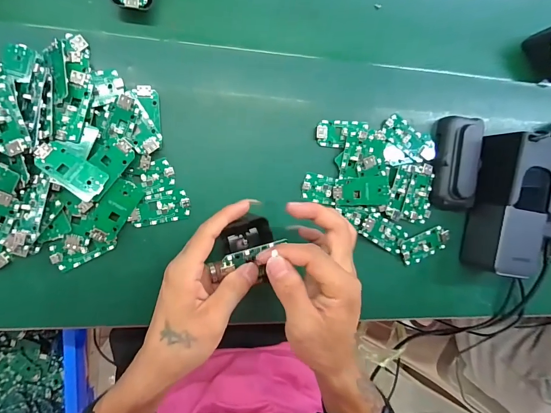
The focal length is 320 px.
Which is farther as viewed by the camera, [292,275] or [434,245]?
[434,245]

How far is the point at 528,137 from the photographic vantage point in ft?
1.26

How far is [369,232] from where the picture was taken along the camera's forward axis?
1.263ft

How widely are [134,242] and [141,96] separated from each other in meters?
0.15

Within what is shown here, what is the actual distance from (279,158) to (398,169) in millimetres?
137

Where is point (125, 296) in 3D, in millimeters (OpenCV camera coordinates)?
(-158, 94, 324)

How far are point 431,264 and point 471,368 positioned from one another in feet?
1.38

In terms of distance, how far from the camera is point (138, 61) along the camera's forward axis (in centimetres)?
31.8

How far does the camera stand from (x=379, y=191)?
0.38 metres

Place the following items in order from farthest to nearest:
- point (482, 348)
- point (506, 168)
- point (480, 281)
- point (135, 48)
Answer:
point (482, 348) > point (480, 281) > point (506, 168) > point (135, 48)

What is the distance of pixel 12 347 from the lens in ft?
1.88

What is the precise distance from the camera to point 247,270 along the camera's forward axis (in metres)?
0.28

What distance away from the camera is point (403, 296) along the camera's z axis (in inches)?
16.73

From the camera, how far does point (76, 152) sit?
281 millimetres

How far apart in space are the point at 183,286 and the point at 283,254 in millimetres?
82

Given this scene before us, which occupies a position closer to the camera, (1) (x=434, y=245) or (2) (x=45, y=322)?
(2) (x=45, y=322)

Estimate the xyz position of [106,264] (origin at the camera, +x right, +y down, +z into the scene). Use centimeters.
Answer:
(-17.3, 5.8, 31.2)

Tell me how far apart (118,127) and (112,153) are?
0.088 feet

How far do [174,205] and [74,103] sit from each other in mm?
133

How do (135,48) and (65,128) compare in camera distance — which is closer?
(65,128)

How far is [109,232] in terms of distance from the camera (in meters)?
0.30

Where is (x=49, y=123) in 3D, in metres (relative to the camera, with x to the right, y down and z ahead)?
(-0.208, -0.076, 0.272)

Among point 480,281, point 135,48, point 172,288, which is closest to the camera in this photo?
point 172,288
